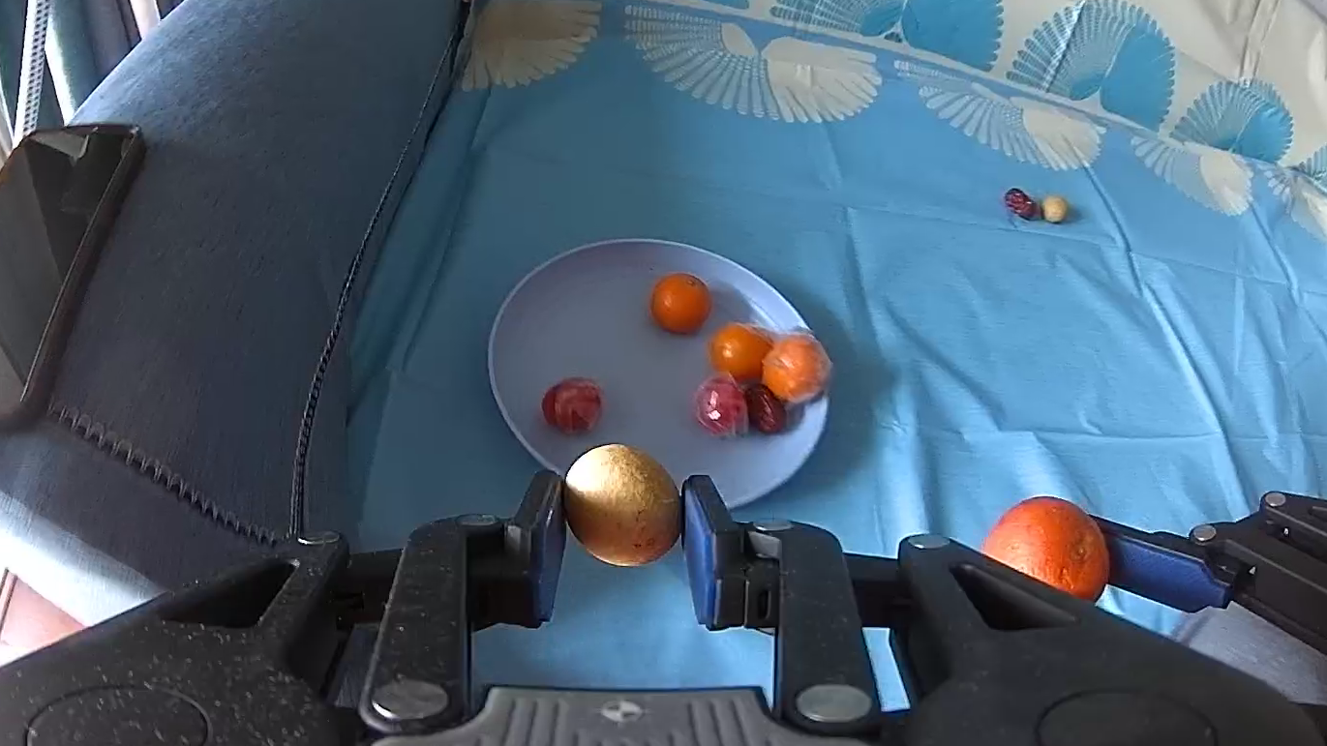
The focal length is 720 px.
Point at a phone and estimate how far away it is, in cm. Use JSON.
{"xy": [91, 169], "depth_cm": 25.1}
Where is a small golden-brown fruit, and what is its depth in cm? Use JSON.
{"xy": [623, 497], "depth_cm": 13.4}
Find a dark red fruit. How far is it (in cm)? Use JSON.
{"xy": [769, 414], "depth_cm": 39.4}
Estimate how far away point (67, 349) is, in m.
0.207
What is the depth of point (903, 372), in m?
0.448
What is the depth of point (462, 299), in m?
0.437
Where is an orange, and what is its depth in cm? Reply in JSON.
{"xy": [1042, 537], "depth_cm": 15.4}
